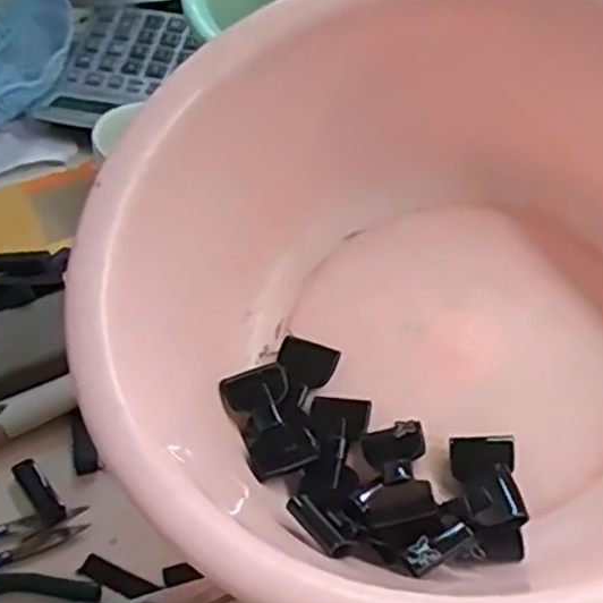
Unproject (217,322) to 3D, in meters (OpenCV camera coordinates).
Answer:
(-0.048, 0.013, 0.447)

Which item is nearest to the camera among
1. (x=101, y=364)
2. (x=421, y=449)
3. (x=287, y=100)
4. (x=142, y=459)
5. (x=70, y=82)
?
(x=142, y=459)

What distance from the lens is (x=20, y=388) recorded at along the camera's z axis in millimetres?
486

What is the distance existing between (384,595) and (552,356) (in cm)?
21.5

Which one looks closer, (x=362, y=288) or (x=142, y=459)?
(x=142, y=459)

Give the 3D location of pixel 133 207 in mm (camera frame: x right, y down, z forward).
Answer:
(-83, -45, 393)

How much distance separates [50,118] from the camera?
736mm

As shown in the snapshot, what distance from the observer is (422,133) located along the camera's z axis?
0.480 meters

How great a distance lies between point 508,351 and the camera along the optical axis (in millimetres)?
442

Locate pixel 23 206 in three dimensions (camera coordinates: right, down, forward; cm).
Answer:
(-23.9, -7.9, 68.9)

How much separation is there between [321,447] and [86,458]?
5.88 inches

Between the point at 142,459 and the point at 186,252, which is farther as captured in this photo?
the point at 186,252

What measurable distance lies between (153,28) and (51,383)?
0.423m

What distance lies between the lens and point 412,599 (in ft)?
0.879

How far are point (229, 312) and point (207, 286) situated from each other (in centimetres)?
2.2

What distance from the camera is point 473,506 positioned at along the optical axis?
378 mm

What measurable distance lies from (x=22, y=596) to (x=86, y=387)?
15.1 centimetres

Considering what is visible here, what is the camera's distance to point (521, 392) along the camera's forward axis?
1.394 ft

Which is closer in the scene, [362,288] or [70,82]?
[362,288]

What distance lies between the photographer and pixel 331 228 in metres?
0.492

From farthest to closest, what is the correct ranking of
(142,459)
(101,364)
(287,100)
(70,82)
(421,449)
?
(70,82), (287,100), (421,449), (101,364), (142,459)

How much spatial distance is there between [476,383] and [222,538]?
201mm

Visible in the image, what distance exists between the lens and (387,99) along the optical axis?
1.520 feet
